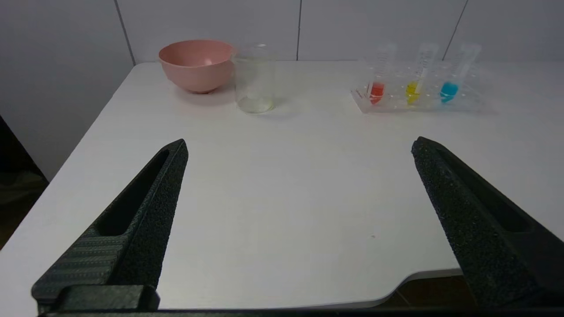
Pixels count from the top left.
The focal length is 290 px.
camera range to the spot at pixel column 144, row 151: 439 mm.
camera range to the spot at pixel column 291, row 234: 336 mm.
camera range to the spot at pixel column 265, row 275: 297 mm.
camera range to the spot at pixel column 539, row 182: 410 mm.
camera range to the spot at pixel column 103, row 119: 503 mm.
camera range to the spot at pixel column 156, row 146: 446 mm.
depth at the spot at pixel column 452, row 259: 314 mm.
distance from the spot at pixel column 156, row 146 to the spot at pixel column 452, row 259: 429 mm.
